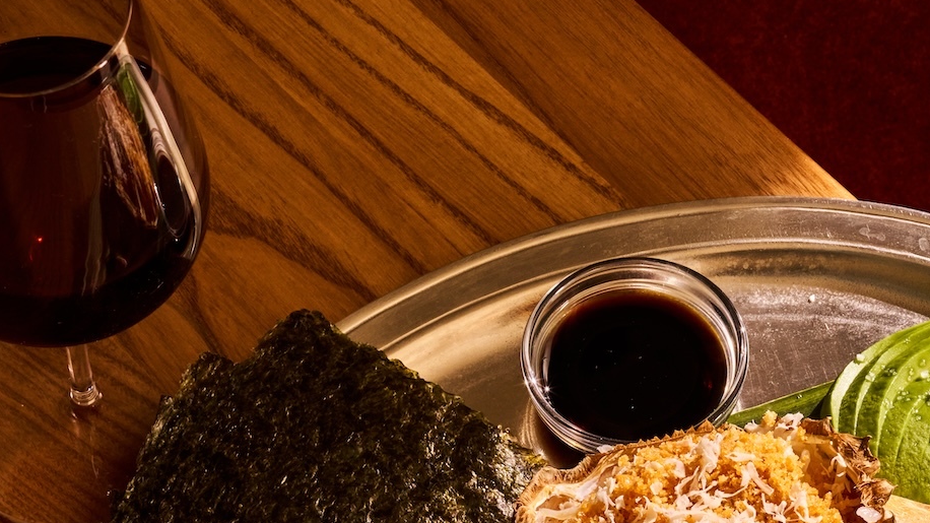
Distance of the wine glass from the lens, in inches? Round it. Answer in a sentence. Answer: The depth of the wine glass is 28 inches.
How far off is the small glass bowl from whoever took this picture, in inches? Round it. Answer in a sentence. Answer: From where the picture was taken, the small glass bowl is about 32 inches away.
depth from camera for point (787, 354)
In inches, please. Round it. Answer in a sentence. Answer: The camera depth at point (787, 354) is 33 inches.
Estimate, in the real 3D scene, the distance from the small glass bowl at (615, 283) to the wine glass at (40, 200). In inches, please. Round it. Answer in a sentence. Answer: Measured in 3D, the distance from the small glass bowl at (615, 283) to the wine glass at (40, 200) is 8 inches.
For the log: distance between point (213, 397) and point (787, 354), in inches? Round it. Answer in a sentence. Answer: The vector from point (213, 397) to point (787, 354) has a length of 7 inches.
